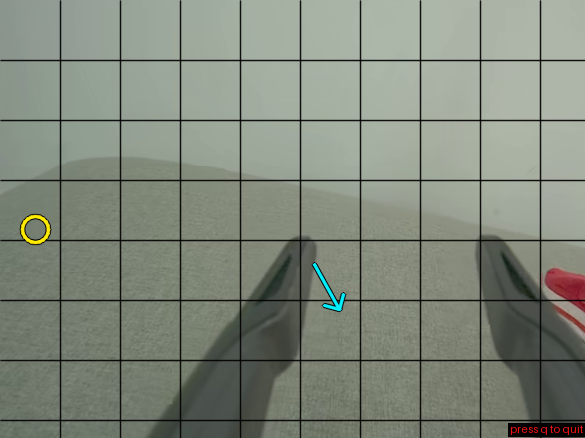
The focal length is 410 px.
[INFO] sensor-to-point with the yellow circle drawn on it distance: 12.9 inches
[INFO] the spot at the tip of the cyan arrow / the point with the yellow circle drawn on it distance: 8.7 inches
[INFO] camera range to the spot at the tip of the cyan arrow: 10.5 inches
